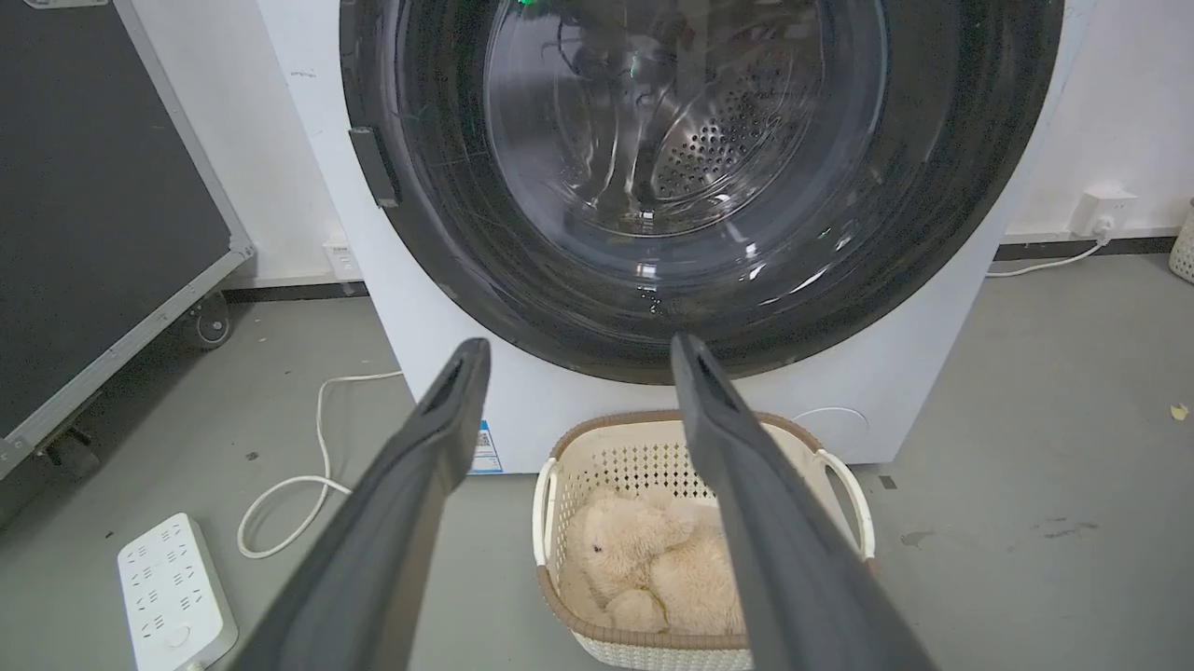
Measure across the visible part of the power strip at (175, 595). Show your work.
Actual size ≈ 11.3 cm
Edges: (127, 614), (217, 580)
Size in the image = √((217 - 127)² + (614 - 580)²) = 96 px
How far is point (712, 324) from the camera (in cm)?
41.7
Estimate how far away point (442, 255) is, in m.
0.388
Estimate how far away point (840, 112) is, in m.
0.363
